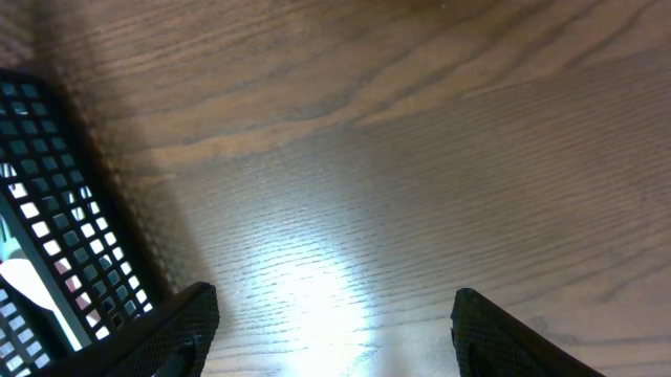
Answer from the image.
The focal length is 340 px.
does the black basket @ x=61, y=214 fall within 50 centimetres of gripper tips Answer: yes
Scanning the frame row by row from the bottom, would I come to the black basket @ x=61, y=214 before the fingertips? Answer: no
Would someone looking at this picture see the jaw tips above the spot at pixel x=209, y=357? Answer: yes
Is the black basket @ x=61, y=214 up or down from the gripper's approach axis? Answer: down
